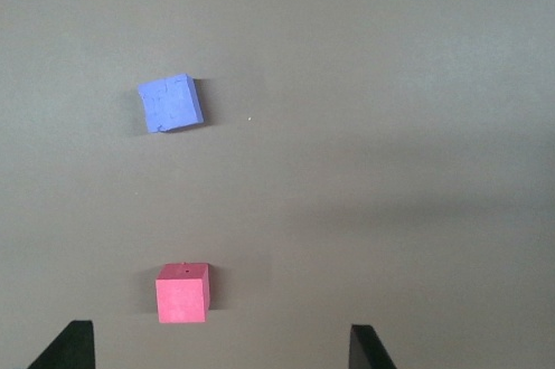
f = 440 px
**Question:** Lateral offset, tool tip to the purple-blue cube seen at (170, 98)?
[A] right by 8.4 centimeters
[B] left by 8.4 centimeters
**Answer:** B

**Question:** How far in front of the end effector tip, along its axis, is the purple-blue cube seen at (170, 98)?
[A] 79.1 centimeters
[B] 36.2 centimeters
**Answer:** B

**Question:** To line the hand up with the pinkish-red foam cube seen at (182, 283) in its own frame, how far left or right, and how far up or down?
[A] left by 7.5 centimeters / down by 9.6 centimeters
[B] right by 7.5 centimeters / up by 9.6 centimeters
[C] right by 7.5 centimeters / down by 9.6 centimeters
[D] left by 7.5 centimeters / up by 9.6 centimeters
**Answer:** A

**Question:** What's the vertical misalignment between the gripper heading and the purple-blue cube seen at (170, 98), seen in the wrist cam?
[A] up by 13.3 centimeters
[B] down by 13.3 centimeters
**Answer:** A

